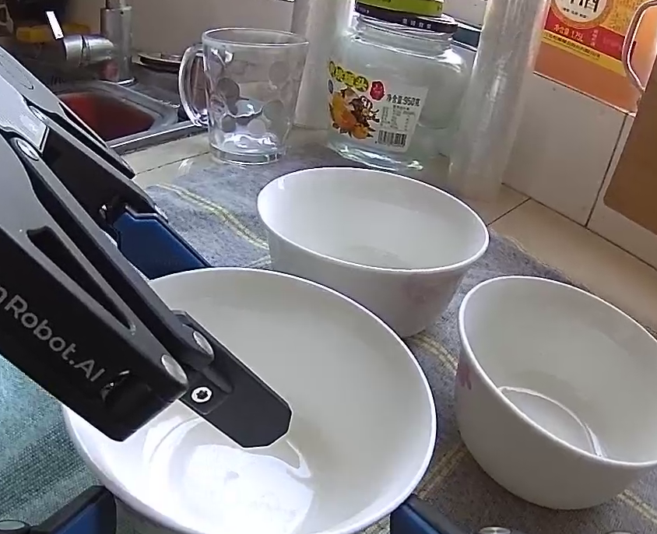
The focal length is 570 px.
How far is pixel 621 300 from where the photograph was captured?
369 millimetres

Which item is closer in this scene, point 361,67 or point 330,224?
point 330,224

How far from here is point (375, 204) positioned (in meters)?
0.32

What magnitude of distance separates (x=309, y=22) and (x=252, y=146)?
5.74 inches

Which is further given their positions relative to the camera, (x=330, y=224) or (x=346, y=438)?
(x=330, y=224)

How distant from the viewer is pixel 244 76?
0.40 metres

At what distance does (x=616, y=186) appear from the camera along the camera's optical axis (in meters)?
0.36

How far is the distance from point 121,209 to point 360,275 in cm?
9.5

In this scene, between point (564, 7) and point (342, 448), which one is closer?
point (342, 448)

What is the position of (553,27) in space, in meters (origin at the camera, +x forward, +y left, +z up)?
(0.437, -0.192, 0.207)

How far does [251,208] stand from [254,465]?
0.22 metres

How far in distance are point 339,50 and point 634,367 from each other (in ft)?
1.06

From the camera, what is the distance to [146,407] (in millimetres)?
103

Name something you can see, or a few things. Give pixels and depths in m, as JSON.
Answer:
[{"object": "sink", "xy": [111, 111], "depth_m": 0.565}]

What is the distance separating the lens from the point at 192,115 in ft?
1.49

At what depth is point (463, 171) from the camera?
461 millimetres

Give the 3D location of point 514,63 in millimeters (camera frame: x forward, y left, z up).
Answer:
(409, -144, 158)

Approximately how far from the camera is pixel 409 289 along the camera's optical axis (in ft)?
0.78
